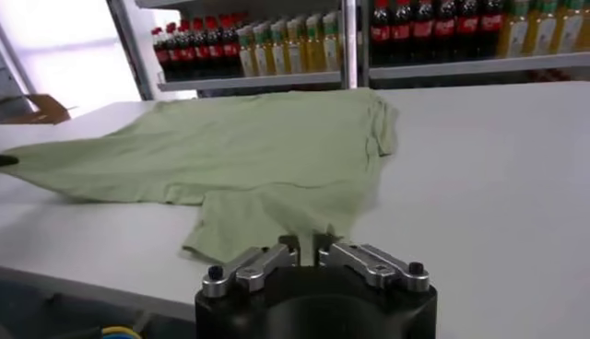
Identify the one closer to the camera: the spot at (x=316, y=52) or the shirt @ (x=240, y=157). shirt @ (x=240, y=157)
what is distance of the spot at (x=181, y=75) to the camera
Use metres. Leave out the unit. 1.418
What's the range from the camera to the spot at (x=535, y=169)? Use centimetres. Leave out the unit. 36.1
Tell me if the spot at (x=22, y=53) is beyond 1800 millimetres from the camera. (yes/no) Yes
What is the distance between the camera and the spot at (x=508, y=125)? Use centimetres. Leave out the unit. 46.6
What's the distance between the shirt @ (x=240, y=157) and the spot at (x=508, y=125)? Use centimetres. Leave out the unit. 41.5
